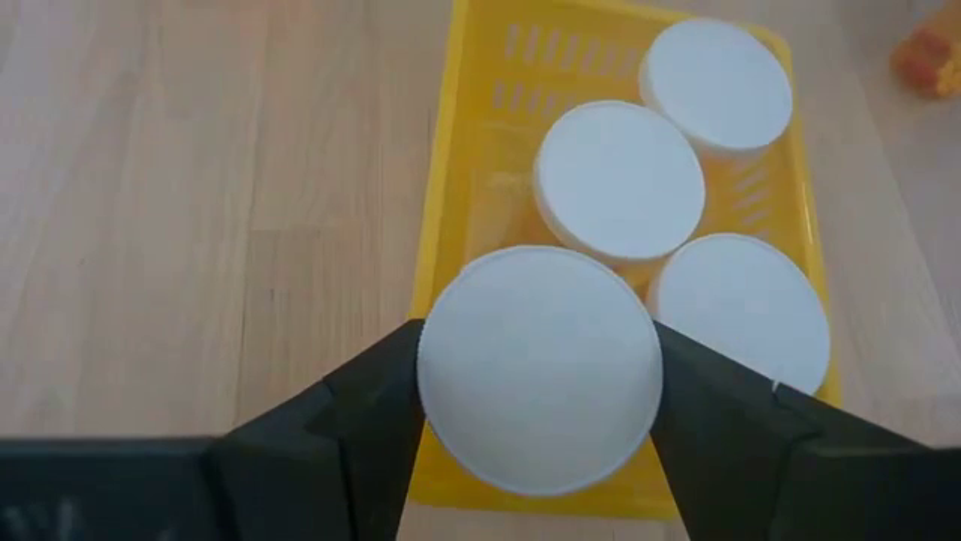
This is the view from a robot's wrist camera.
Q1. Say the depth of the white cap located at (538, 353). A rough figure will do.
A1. About 4 inches from the camera.

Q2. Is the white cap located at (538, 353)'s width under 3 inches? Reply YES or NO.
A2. YES

